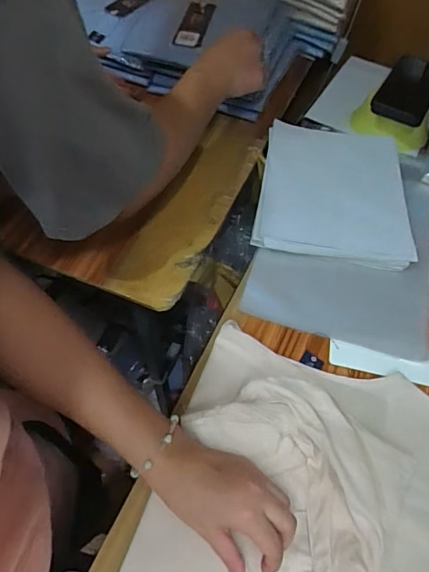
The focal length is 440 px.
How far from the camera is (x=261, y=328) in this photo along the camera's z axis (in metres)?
0.53

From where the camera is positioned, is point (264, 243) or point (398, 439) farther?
point (264, 243)

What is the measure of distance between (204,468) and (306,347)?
200 millimetres

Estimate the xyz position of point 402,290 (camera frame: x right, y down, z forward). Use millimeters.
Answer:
(247, 6, 568)

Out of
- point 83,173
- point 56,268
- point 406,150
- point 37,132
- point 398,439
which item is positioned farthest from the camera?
point 406,150

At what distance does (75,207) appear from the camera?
0.42 metres

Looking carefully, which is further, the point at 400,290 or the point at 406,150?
the point at 406,150

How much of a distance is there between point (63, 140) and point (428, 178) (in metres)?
0.55

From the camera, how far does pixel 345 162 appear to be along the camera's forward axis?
2.229 ft

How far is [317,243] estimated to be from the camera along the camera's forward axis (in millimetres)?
596

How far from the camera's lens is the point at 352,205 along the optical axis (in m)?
0.63

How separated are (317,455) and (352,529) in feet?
0.22

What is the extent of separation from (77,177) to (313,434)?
12.65 inches

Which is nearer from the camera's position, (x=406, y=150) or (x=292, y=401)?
(x=292, y=401)

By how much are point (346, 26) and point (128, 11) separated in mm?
485

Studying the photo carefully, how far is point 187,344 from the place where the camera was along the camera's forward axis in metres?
0.73

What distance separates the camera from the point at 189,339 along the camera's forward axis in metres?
0.73

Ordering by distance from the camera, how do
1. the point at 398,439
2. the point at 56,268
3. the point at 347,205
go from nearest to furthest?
the point at 398,439 < the point at 56,268 < the point at 347,205

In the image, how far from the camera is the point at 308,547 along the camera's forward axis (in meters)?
0.39

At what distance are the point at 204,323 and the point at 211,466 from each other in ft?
1.19

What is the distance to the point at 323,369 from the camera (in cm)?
50.0

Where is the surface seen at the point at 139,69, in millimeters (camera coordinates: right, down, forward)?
(-134, -385, 767)

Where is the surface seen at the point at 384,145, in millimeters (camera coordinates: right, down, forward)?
(270, -223, 680)
